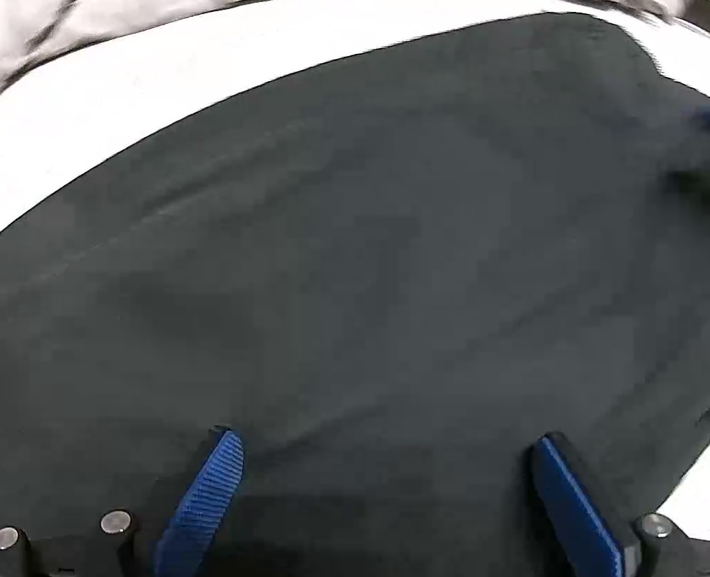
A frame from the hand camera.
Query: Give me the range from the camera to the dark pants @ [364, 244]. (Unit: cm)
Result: 15.9 cm
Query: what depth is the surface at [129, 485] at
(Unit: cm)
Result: 10.8 cm
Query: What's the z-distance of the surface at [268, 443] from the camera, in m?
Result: 0.116 m
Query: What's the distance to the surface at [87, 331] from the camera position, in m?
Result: 0.140 m
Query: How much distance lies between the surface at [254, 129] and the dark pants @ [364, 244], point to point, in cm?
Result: 9.0 cm
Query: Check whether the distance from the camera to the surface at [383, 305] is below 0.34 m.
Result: yes
